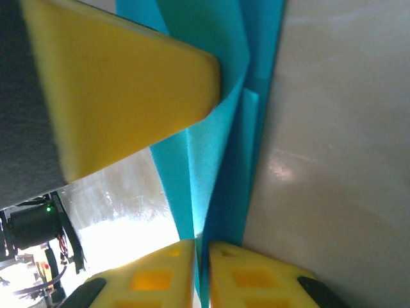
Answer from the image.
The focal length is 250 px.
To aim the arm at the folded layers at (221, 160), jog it 0.00 m to the right and 0.04 m up.
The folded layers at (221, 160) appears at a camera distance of 0.08 m.
